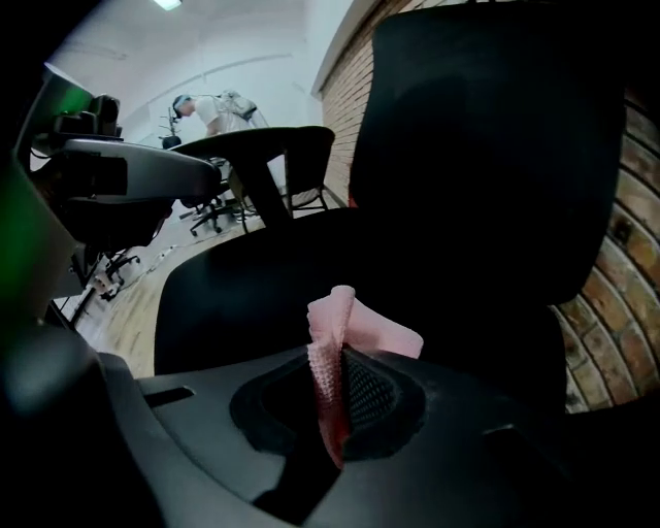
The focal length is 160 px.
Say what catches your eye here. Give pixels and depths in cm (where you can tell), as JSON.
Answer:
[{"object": "seat", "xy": [259, 278]}, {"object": "person", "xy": [222, 108]}, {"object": "cloth", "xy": [357, 326], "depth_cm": 12.4}]

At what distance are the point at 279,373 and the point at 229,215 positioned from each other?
2307 millimetres

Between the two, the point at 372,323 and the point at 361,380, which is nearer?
the point at 361,380

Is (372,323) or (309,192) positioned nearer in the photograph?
(372,323)

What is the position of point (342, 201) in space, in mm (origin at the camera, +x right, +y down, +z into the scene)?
(133, -684, 1643)

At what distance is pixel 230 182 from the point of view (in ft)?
1.735

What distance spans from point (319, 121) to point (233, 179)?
6.847 feet

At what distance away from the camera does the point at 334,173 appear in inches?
68.29

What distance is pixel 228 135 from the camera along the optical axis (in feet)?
0.560

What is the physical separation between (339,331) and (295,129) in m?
0.320

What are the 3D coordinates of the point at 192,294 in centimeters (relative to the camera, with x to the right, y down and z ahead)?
(-17.9, 4.0, 16.1)

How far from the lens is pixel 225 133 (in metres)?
0.166

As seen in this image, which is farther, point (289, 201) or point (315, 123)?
point (315, 123)

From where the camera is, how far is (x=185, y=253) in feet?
3.976

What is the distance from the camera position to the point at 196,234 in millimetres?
1482

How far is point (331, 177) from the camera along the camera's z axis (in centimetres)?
191.7

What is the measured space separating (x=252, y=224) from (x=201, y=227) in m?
0.834

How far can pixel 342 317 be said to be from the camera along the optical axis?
0.375 feet
